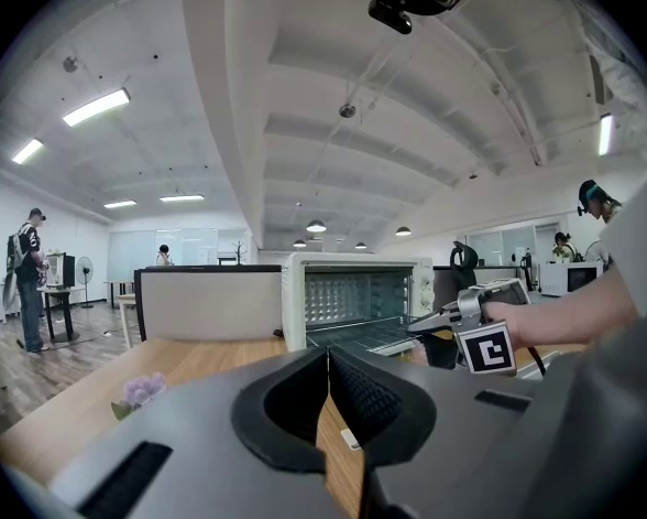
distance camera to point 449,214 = 4.39 m
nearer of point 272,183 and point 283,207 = Point 272,183
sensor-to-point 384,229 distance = 6.57 m
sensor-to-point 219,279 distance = 0.51 m
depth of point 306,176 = 4.13 m
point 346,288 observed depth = 0.62 m
